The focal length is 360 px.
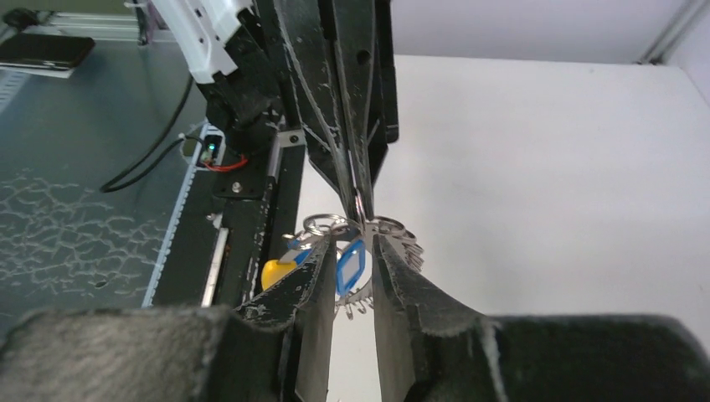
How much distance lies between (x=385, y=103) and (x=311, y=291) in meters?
0.159

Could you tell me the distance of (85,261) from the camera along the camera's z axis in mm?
448

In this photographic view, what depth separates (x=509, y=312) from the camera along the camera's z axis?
0.433m

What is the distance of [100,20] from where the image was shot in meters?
0.717

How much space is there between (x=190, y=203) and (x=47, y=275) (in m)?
0.184

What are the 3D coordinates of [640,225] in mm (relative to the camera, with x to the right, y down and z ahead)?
(399, 35, 502)

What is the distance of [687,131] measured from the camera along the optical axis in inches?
23.61

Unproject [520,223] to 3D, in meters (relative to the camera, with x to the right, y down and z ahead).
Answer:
(0.226, 0.031, 0.500)

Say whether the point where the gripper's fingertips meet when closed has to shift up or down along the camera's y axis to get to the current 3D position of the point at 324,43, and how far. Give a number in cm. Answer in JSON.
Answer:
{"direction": "up", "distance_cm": 9.8}

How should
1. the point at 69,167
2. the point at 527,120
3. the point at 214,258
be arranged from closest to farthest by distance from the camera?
1. the point at 214,258
2. the point at 69,167
3. the point at 527,120

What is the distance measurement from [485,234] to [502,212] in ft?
0.155

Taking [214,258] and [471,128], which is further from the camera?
[471,128]

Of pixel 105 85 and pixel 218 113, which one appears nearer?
pixel 218 113

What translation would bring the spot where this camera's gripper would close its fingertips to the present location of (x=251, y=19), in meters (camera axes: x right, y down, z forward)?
(-0.089, -0.171, 0.155)

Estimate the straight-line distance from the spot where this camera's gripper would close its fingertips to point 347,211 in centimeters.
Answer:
2.6

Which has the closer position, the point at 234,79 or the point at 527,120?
the point at 234,79

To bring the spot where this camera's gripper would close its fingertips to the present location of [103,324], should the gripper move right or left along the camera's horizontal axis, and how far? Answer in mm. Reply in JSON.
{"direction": "left", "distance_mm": 22}

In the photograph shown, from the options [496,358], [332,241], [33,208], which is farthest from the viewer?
[33,208]

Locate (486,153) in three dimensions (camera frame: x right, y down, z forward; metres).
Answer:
(0.202, -0.075, 0.564)

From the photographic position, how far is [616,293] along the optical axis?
449mm

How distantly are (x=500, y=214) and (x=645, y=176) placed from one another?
0.252m

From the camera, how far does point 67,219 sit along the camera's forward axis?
0.480 meters

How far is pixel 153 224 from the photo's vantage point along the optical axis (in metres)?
0.479

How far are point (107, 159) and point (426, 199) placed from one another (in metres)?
0.478

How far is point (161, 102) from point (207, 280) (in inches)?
13.43

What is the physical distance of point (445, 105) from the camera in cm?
62.0

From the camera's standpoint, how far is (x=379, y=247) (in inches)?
4.97
